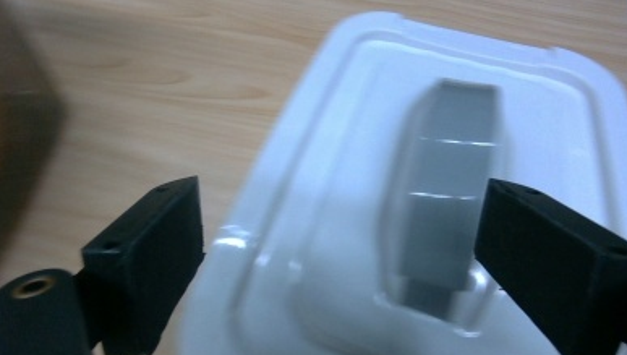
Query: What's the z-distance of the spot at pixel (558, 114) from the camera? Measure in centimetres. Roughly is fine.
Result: Depth: 20 centimetres.
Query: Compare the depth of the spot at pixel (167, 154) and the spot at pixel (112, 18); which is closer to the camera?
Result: The spot at pixel (167, 154) sits closer.
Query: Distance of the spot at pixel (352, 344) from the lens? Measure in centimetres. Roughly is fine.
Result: Estimated at 13 centimetres.
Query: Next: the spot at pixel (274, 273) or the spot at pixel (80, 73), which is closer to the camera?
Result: The spot at pixel (274, 273) is closest.
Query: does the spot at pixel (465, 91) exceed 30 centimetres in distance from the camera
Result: nope
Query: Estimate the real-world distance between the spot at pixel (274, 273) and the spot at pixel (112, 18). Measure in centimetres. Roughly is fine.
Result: That's roughly 21 centimetres.
